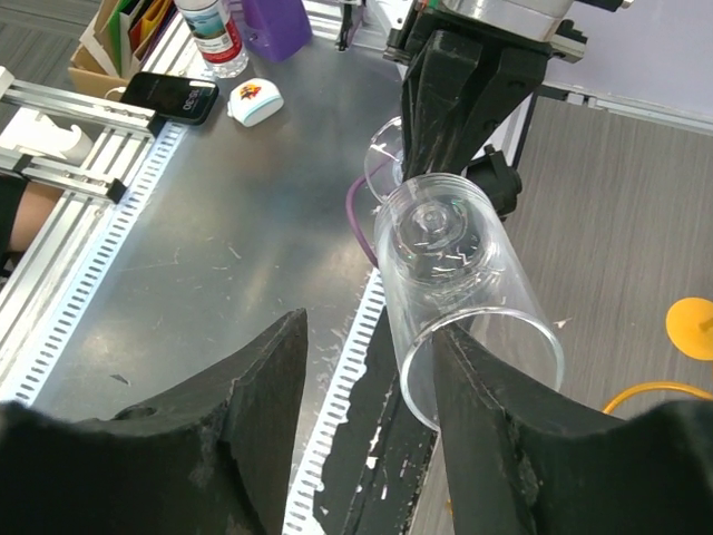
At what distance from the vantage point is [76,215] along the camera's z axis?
0.687 meters

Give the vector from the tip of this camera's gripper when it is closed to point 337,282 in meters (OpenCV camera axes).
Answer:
(-0.027, 0.002, 0.457)

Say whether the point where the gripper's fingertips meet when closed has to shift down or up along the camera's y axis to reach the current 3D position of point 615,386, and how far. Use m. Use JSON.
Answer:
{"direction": "down", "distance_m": 0.116}

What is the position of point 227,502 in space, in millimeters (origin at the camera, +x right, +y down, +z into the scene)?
(-20, 36, 74)

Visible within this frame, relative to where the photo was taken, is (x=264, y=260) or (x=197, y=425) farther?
(x=264, y=260)

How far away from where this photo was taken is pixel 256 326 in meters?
0.597

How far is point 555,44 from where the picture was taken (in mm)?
208

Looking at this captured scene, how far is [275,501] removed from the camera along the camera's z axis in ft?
0.359

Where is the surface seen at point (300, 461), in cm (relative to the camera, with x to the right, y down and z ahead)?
(-6.2, 21.6, 53.5)

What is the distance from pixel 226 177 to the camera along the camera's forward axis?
0.681 meters

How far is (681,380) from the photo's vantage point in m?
0.522

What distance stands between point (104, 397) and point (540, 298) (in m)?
0.539

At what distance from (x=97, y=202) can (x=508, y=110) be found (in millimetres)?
635

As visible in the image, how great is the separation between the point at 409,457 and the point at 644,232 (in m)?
0.400

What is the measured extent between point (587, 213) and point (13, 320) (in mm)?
756

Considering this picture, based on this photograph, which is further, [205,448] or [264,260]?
[264,260]

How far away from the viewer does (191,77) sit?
73.3 centimetres

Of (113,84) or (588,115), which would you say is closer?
(588,115)

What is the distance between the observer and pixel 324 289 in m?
0.605

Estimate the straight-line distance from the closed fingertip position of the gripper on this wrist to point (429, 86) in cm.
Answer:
13.3

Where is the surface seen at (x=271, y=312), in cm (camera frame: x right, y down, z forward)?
(-10.5, 5.6, 60.1)

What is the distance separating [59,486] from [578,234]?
63.8cm

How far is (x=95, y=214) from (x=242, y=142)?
0.228 metres

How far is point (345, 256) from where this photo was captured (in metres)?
0.618

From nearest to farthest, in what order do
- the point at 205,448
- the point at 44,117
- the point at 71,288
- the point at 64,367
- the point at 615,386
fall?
the point at 205,448
the point at 615,386
the point at 64,367
the point at 71,288
the point at 44,117

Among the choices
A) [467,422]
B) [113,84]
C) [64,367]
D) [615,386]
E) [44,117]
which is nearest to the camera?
[467,422]

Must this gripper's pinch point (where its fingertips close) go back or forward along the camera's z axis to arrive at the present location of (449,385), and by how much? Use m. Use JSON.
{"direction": "back", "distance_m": 0.034}
